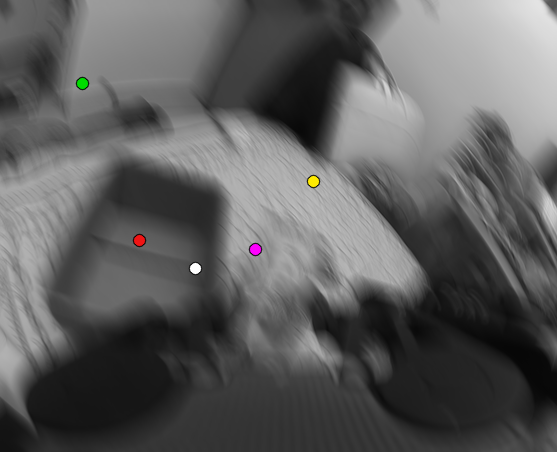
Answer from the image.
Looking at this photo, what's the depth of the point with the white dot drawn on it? 33.1 centimeters
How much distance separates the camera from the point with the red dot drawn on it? 31.6 centimeters
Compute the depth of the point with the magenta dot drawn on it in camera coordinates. 41.2 centimeters
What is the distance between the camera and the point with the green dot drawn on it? 86.6 centimeters
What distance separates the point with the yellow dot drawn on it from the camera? 61.8 centimeters
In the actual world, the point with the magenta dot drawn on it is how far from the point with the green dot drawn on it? 129.9 centimeters
